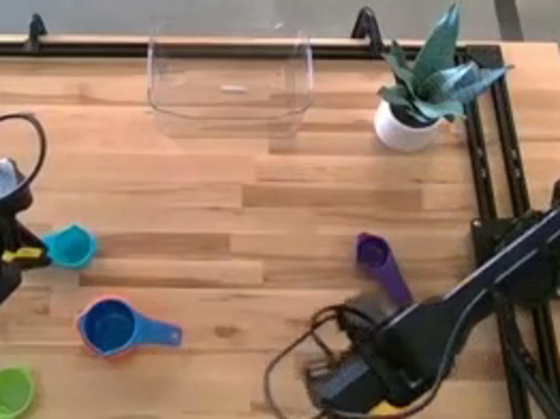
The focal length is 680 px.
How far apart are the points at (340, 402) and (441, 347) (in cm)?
11.8
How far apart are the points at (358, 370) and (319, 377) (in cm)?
11.0
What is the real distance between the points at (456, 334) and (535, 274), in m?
0.093
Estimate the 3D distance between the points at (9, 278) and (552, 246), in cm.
52.2
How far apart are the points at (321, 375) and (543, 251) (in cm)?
31.1
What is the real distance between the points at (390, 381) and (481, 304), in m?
0.127
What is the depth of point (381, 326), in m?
0.703
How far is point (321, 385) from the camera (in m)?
0.727
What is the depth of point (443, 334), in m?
0.664
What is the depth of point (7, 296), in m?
0.688
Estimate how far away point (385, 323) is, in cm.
68.7
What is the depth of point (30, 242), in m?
0.797
